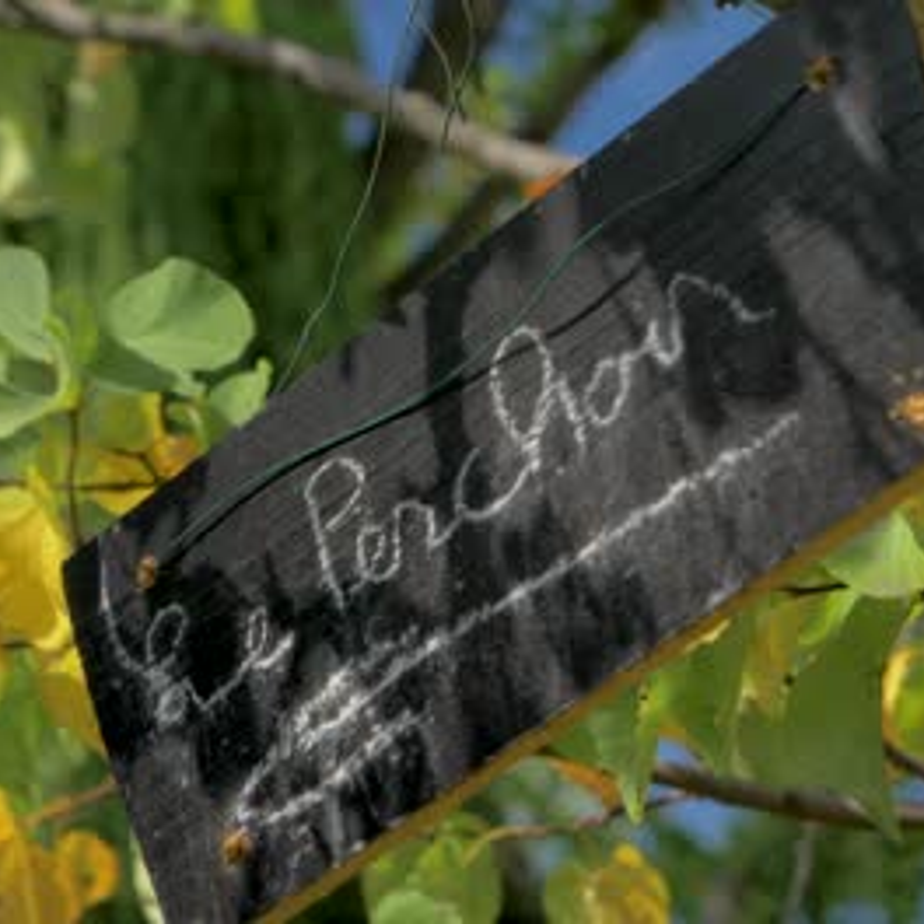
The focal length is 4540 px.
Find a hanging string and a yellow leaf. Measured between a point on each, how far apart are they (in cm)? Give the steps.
Hanging string: at (484, 348), depth: about 144.1 cm
Yellow leaf: at (15, 561), depth: about 167.3 cm
Offset in the image plane: about 19.0 cm
Depth offset = 167.3 - 144.1 = 23.2 cm
Total distance = sqrt(offset in the image plane^2 + depth offset^2) = sqrt(19.0^2 + 23.2^2) = 30.0 cm
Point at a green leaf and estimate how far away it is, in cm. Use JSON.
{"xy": [834, 715], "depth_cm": 153.0}
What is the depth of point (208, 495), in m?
1.55
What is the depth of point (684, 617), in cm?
134.9
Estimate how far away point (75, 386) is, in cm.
170.1
